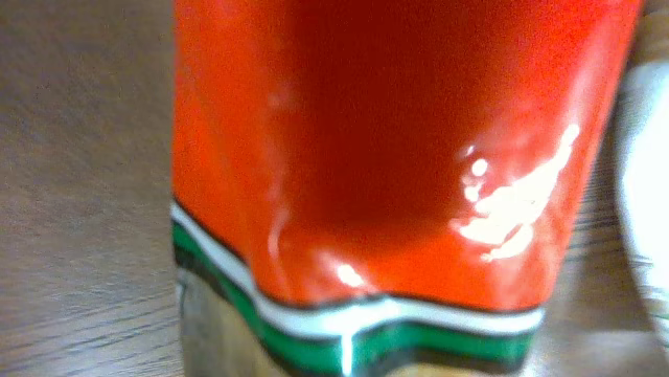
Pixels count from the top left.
Input: checking depth order, the surface at <287, 161> or the surface at <609, 287> nearer the camera?
Output: the surface at <287, 161>
Input: checking depth order, the surface at <355, 172> or the surface at <600, 186> nearer the camera?
Output: the surface at <355, 172>
Input: Could you work out the distance between the surface at <392, 151> and the surface at <609, 287>, in cm? No need to be exact.
Output: about 18 centimetres
Input: Along the viewing direction, how far away is the surface at <343, 212>, in cm? No need to be exact.
Output: about 19 centimetres
Input: please estimate depth for the surface at <353, 161>
I need it in cm. No need to be exact.
Output: about 19 centimetres
Input: Estimate, in the real 3D scene, the distance from the surface at <600, 186> to the surface at <355, 172>. I need it in cm. No need to be exact.
Output: about 16 centimetres
Input: At what distance from the camera does the surface at <392, 151> appear, in cm? No need to be exact.
Output: about 19 centimetres
